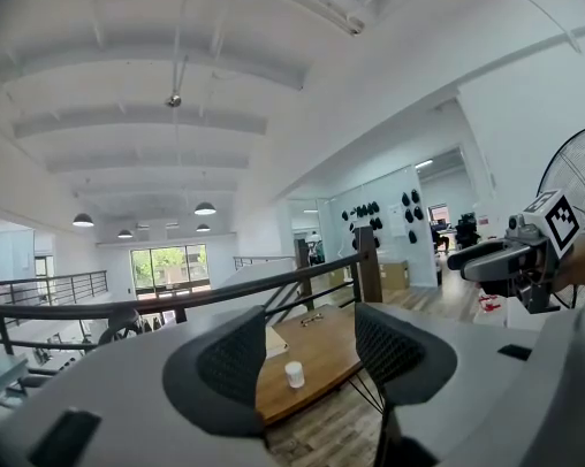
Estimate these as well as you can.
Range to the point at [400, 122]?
approximately 1.25 m

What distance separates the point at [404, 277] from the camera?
approximately 2.97 m

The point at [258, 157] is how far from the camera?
approximately 3.87 m

